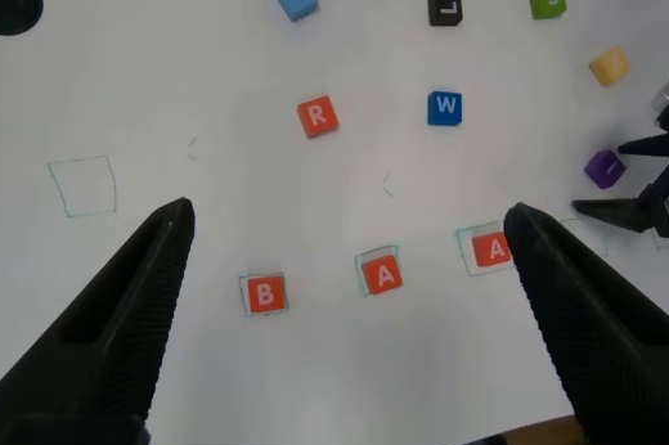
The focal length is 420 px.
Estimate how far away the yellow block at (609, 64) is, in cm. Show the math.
Actual size ≈ 3.5 cm
Edges: (602, 52), (618, 80)
Size in the image = √((618 − 602)² + (80 − 52)²) = 32 px
Depth = focal length × actual size ÷ size in the image = 420 × 3.5 ÷ 32 = 45.9 cm
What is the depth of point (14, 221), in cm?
34.7
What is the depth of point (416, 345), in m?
0.40
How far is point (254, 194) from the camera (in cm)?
38.3
